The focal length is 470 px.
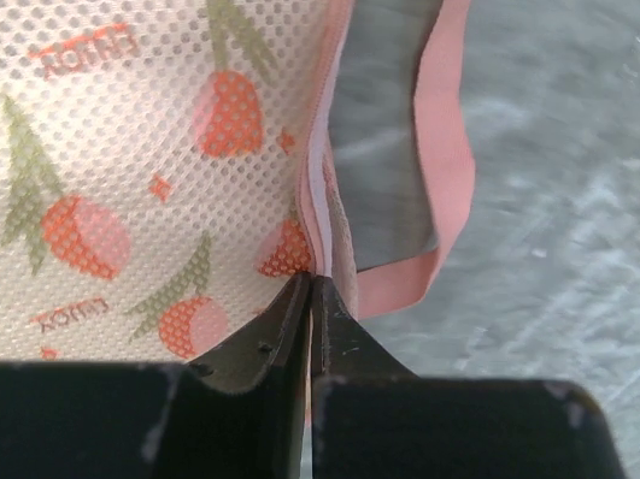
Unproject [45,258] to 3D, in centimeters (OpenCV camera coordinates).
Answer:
(-8.4, 0.6, 14.6)

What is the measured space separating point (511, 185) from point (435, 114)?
51mm

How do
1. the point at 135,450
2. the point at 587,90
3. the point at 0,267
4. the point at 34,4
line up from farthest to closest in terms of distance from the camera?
the point at 587,90, the point at 0,267, the point at 34,4, the point at 135,450

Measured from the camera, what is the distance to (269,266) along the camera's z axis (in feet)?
0.528

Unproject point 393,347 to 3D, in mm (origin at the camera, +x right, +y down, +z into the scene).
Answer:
(35, 51, 225)

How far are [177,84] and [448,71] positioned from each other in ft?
0.304

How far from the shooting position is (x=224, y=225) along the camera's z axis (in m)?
0.152

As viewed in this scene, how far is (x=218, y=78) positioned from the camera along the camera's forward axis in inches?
5.32

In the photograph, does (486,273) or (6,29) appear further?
(486,273)

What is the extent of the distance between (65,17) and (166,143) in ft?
0.133

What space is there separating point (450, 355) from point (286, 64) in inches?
6.57

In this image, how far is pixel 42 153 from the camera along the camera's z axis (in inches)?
5.28

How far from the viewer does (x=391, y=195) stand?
7.26 inches

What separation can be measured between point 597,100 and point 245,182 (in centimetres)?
14.5

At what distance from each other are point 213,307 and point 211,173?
47mm

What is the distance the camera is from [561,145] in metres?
0.191

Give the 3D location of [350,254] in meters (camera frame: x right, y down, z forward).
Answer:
(0.011, 0.006, 0.178)

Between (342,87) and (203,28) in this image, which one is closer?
(203,28)

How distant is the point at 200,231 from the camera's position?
15.1cm

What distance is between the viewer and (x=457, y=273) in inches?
8.34

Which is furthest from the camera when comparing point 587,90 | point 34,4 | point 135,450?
point 587,90

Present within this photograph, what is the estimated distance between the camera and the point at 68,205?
0.461ft

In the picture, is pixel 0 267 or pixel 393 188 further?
pixel 393 188
